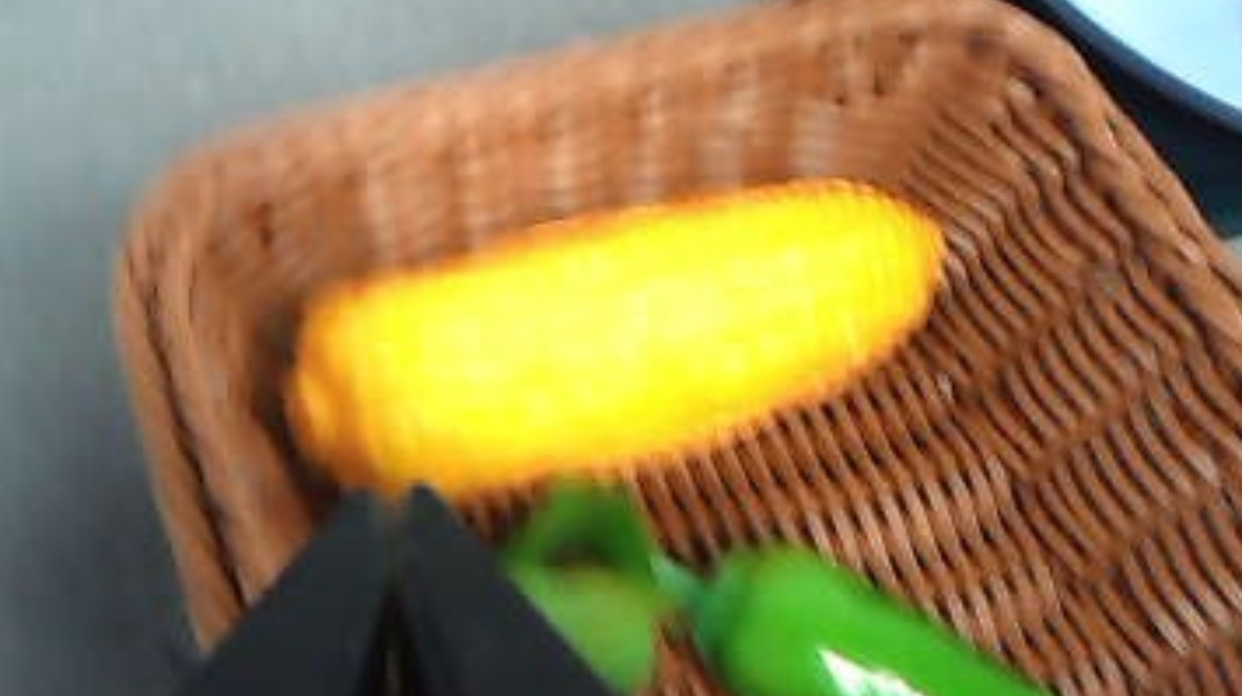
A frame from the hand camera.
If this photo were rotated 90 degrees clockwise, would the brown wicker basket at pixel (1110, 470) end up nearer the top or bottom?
Bottom
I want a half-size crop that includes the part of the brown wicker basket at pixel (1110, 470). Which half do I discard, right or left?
Left
